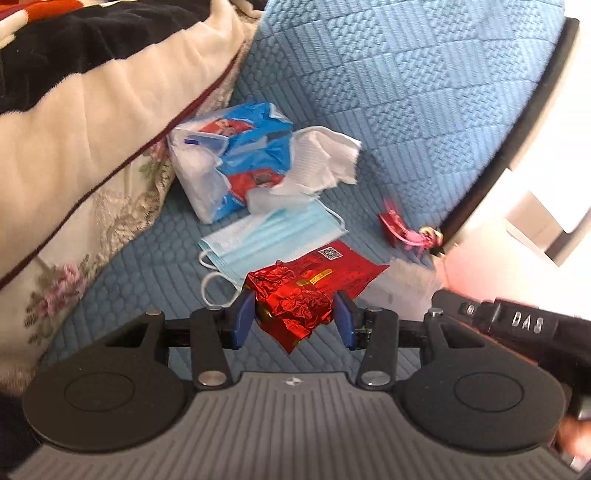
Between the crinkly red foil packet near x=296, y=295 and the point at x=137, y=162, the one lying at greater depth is the point at x=137, y=162.
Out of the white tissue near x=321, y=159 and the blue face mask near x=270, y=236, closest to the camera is the blue face mask.
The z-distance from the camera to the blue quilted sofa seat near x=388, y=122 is 316 mm.
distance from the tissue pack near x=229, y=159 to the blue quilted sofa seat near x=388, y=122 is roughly 203 mm
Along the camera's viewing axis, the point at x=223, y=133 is 258 mm out.
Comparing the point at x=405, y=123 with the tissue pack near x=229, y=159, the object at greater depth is the point at x=405, y=123.
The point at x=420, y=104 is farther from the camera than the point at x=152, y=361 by 229 mm.
